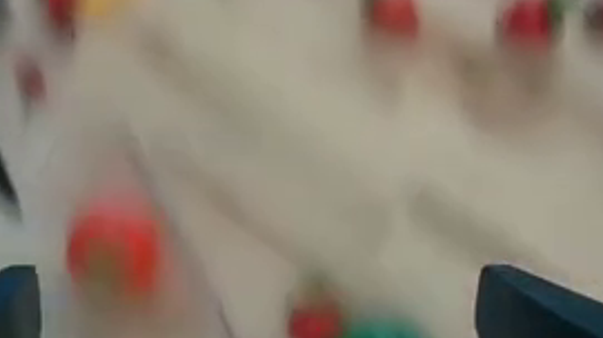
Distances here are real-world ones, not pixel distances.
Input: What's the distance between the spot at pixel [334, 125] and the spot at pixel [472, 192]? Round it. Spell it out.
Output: Nine centimetres.
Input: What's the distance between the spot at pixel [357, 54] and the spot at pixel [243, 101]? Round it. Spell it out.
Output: Eight centimetres.
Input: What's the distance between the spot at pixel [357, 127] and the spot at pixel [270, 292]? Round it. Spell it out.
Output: Eleven centimetres.
